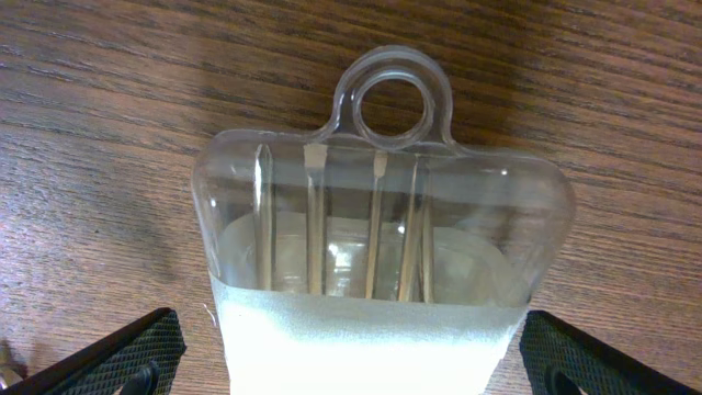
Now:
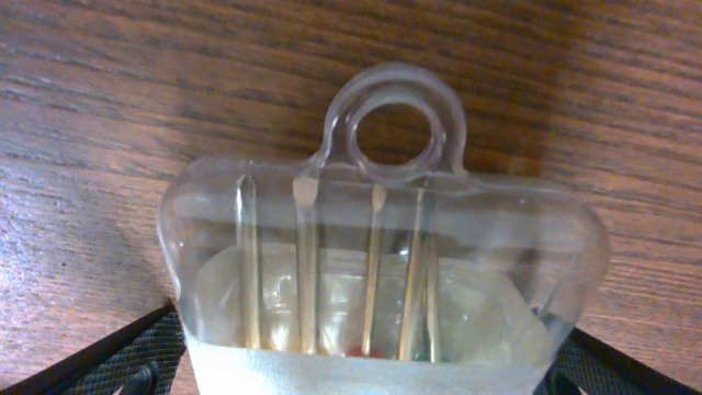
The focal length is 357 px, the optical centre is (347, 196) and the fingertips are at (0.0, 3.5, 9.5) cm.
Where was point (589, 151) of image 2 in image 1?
[568, 131]
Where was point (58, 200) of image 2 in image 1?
[94, 172]
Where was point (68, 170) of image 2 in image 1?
[104, 145]
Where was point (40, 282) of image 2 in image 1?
[75, 248]
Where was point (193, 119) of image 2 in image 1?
[216, 99]
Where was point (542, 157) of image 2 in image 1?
[526, 136]
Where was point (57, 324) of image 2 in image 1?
[88, 287]
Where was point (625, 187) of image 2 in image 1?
[602, 164]
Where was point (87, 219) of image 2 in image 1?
[119, 190]
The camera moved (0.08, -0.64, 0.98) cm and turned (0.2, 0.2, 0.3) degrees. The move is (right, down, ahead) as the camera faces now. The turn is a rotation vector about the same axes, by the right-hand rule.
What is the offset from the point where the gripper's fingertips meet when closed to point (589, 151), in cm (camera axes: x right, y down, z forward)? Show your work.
Same point in image 1: (568, 131)
Lens distortion: small
Corrected for the turn = (568, 131) rotated by (-0.2, -0.2, -0.3) degrees = (566, 131)
Disparity in x = 566 - 589 = -23 px
Pixels from centre = 566 - 347 = 219 px
Depth = (focal length × move right - pixels from centre × move ahead) / disparity = (357 × 0.08 - 219 × 0.98) / (-23) = (28.56 - 214.62) / (-23) = -186.06 / (-23) = 8.1 cm
Right of the camera = (x - centre x) × depth / focal length = (589 - 347) × 8.1 / 357 = 5.5 cm
Down from the camera = (y - centre y) × depth / focal length = (151 - 196) × 8.1 / 357 = -1.0 cm
Offset = (right, down, depth) - fingertips = (5.5, -1.0, 8.1) - (0.0, 3.5, 9.5) = (5.5, -4.5, -1.4) cm
Would closing now pinch that exact spot? no
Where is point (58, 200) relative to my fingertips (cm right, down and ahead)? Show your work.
Same point in image 1: (94, 172)
Lens distortion: small
Corrected for the turn = (94, 172) rotated by (-0.2, -0.2, -0.3) degrees = (92, 175)
Disparity in x = 92 - 58 = 34 px
Pixels from centre = 92 - 347 = -255 px
Depth = (focal length × move right - pixels from centre × move ahead) / disparity = (357 × 0.08 - (-255) × 0.98) / 34 = (28.56 - (-249.9)) / 34 = 278.46 / 34 = 8.2 cm
Right of the camera = (x - centre x) × depth / focal length = (58 - 347) × 8.2 / 357 = -6.6 cm
Down from the camera = (y - centre y) × depth / focal length = (200 - 196) × 8.2 / 357 = 0.1 cm
Offset = (right, down, depth) - fingertips = (-6.6, 0.1, 8.2) - (0.0, 3.5, 9.5) = (-6.6, -3.4, -1.3) cm
Would closing now pinch that exact spot? no
